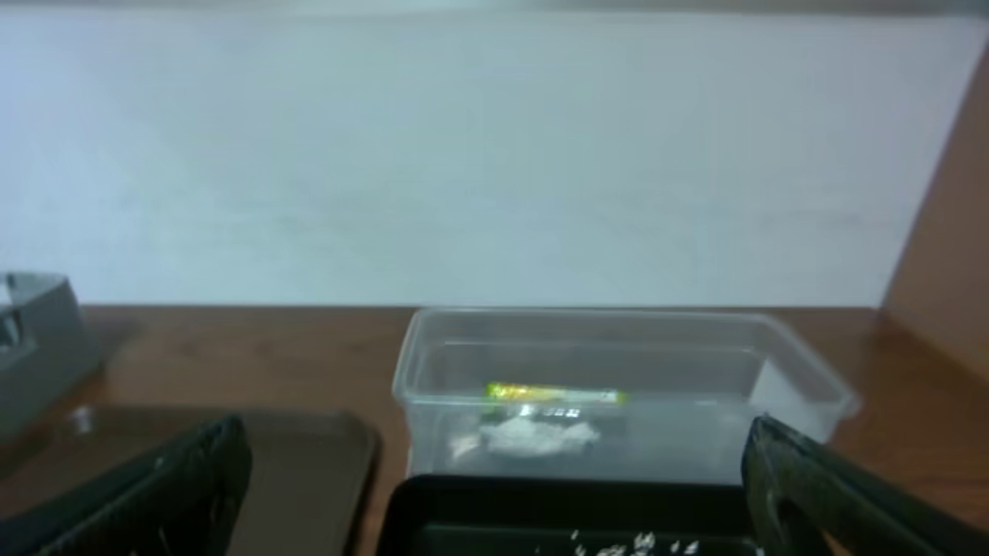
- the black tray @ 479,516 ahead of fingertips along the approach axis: 18.3 cm
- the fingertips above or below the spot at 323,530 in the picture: above
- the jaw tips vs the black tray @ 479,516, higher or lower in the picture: higher
